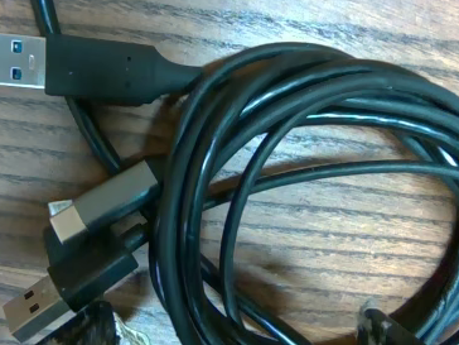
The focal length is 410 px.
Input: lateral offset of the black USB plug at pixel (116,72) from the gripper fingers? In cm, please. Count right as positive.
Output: -3
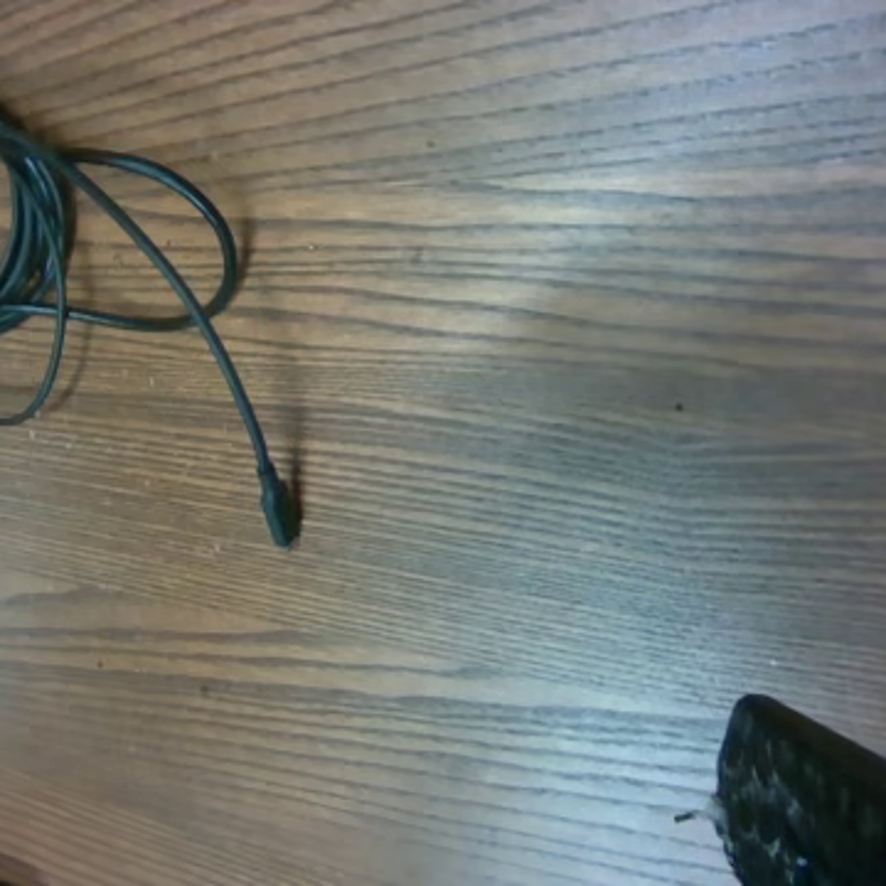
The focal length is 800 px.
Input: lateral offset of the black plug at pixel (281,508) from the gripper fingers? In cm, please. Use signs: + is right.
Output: -2
